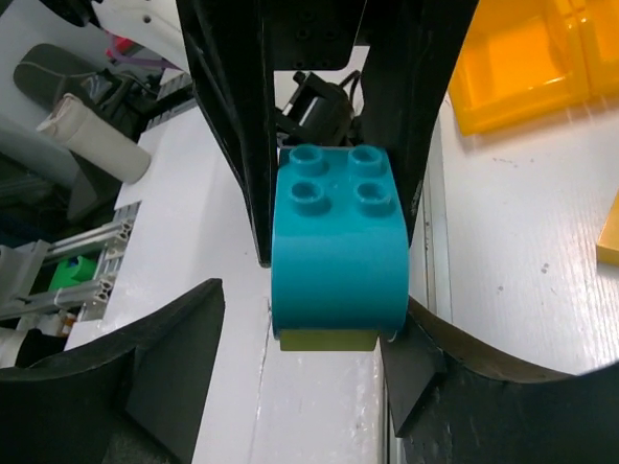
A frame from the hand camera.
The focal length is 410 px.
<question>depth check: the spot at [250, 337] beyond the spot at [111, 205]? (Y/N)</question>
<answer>N</answer>
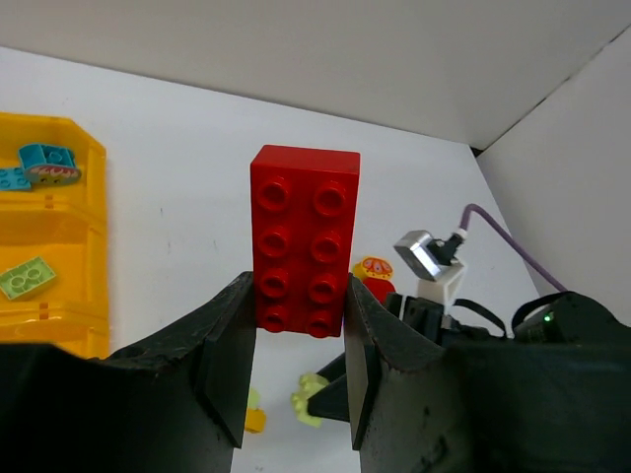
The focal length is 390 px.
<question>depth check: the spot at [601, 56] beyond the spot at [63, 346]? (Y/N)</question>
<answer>Y</answer>
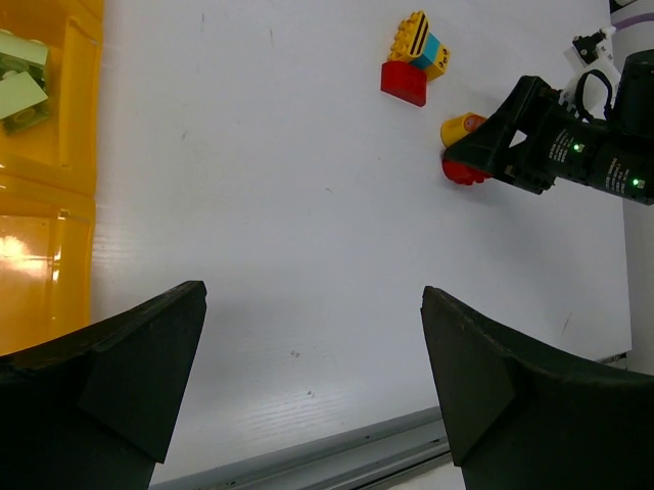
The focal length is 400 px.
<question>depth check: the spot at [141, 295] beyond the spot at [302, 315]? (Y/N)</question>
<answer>N</answer>
